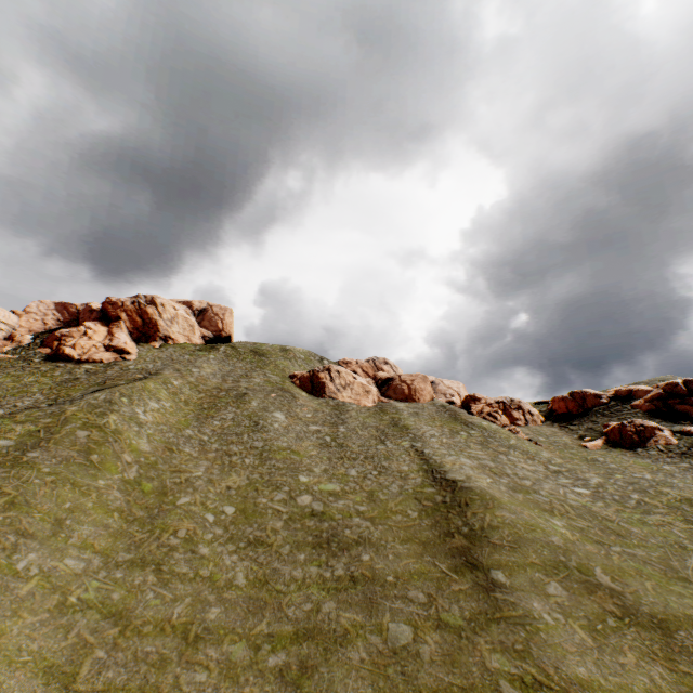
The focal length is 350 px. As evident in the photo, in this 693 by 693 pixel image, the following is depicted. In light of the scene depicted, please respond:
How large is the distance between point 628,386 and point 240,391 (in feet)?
202

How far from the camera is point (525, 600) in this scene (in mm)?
17344

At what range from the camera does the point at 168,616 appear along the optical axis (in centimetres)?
1658

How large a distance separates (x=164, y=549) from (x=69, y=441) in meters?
13.5

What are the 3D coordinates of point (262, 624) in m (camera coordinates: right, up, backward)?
(-4.04, -13.36, -16.67)

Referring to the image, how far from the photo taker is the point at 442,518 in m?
24.7

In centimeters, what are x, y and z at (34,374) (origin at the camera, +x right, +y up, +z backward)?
(-4587, -405, -5088)

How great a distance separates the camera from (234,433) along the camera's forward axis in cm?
3812

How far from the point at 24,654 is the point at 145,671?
4.48 metres

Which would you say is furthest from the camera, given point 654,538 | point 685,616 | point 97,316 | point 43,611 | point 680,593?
point 97,316

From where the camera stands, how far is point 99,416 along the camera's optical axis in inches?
1245

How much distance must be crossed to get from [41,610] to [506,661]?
65.4 ft

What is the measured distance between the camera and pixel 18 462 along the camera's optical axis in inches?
925

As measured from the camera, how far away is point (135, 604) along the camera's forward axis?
55.4 ft

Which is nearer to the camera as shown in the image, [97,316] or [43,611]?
[43,611]

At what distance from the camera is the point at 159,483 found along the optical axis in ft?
89.5

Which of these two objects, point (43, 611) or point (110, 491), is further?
point (110, 491)

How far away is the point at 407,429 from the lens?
43.5 meters

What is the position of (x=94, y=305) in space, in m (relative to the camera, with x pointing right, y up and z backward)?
(-49.27, 7.95, -67.81)

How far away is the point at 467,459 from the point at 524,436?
51.6 ft

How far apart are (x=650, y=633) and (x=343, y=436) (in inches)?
1146

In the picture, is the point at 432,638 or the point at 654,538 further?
the point at 654,538

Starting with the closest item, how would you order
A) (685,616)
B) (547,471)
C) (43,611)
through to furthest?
(43,611)
(685,616)
(547,471)
